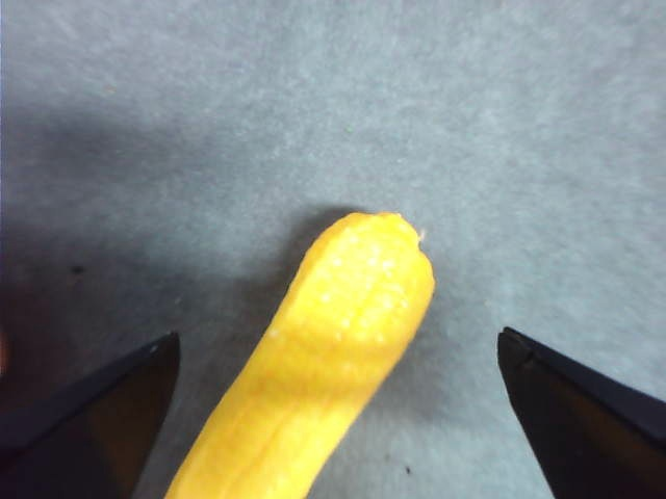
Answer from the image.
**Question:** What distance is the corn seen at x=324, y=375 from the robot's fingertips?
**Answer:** That's about 1.0 centimeters.

